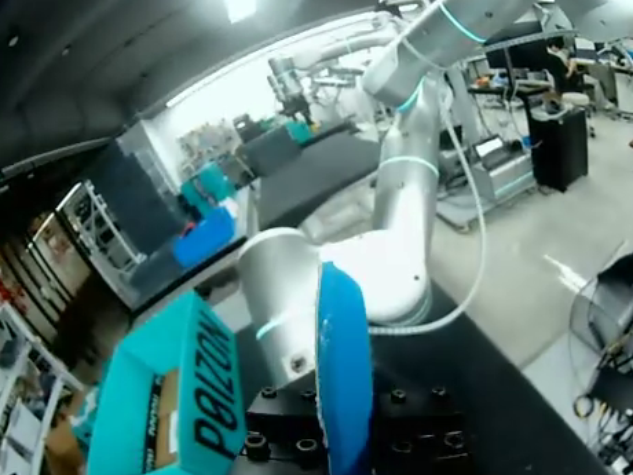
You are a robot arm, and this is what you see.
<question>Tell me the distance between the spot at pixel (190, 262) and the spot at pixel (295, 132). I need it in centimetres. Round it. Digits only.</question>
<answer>162</answer>
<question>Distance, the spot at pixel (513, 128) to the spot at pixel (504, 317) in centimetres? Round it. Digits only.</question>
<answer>165</answer>
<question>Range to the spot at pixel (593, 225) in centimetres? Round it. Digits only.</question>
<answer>115</answer>
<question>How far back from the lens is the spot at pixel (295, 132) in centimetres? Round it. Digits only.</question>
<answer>249</answer>
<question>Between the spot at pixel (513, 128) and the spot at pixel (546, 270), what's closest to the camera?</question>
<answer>spot at pixel (546, 270)</answer>
